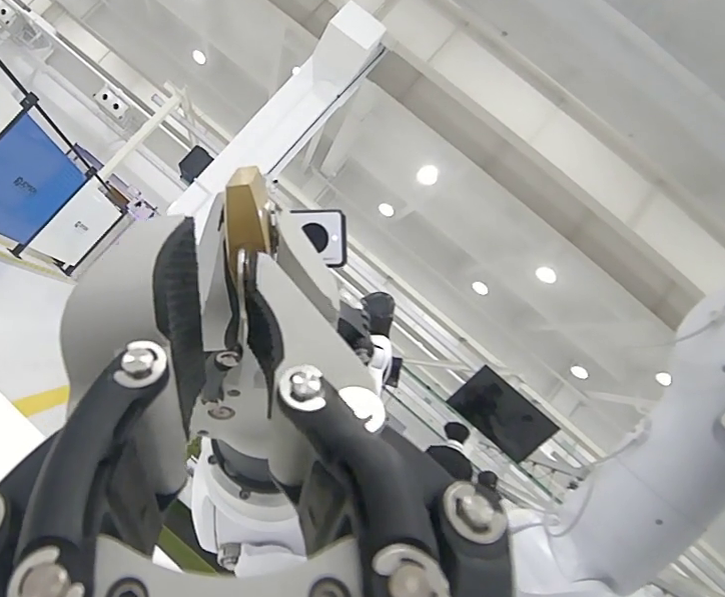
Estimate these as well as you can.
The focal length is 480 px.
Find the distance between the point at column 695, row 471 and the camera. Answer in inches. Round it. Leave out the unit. 18
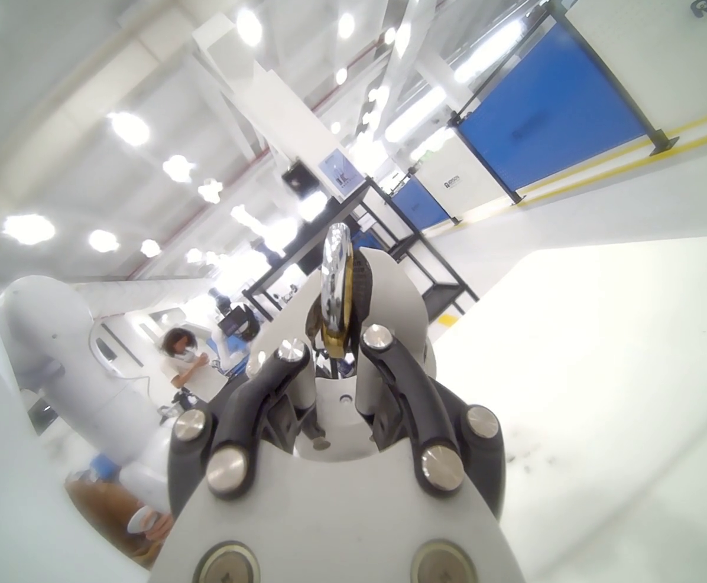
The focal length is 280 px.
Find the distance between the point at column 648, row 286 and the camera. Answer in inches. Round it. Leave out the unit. 14
